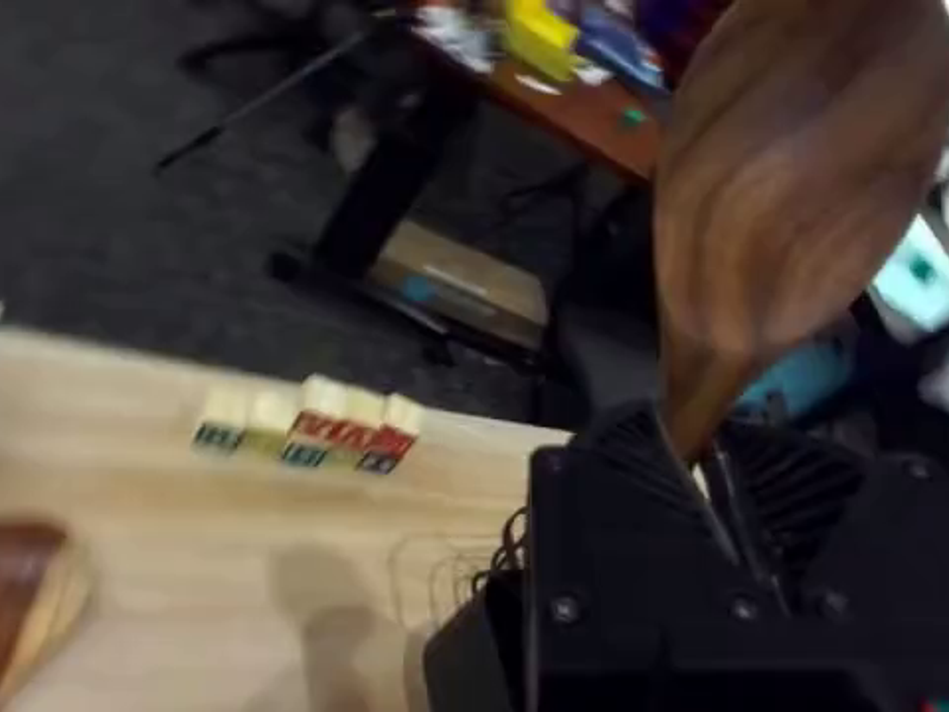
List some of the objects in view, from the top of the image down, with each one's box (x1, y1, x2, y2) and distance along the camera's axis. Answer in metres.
1. yellow box: [504, 0, 577, 81]; 1.545 m
2. brown wooden desk: [271, 34, 662, 364]; 1.657 m
3. brown cardboard box: [370, 222, 548, 350]; 2.020 m
4. wooden letter block: [295, 376, 346, 441]; 0.510 m
5. wooden letter block: [328, 386, 386, 453]; 0.524 m
6. wooden letter block: [194, 390, 249, 453]; 0.491 m
7. wooden letter block: [241, 392, 299, 459]; 0.514 m
8. wooden letter block: [281, 439, 328, 469]; 0.528 m

